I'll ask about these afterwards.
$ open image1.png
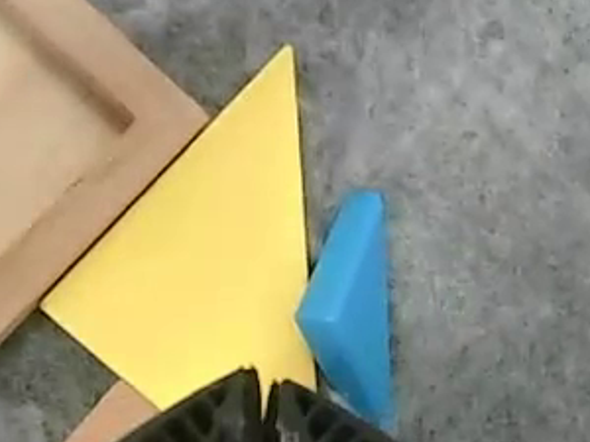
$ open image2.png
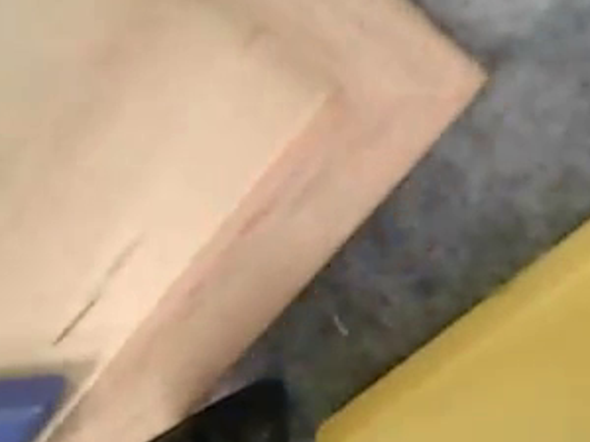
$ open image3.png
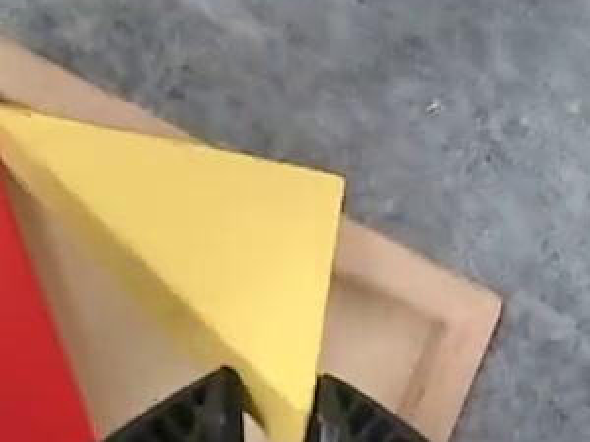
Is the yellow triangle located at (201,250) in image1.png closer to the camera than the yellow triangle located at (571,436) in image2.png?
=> Nope.
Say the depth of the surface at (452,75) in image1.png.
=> Around 8 inches.
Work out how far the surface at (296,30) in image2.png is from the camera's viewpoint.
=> Around 4 inches.
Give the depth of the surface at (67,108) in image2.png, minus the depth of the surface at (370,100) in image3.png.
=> -4 inches.
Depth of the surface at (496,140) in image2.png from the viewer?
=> Around 4 inches.
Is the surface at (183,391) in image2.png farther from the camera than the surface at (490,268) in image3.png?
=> Nope.
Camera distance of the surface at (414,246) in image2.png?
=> Around 4 inches.
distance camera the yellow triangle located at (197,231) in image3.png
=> Around 6 inches.
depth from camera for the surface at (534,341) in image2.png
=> Around 4 inches.
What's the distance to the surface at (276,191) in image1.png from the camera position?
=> Around 7 inches.
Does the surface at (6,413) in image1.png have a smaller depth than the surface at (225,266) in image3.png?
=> Nope.
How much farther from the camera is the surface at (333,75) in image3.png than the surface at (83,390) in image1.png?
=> 1 inch.
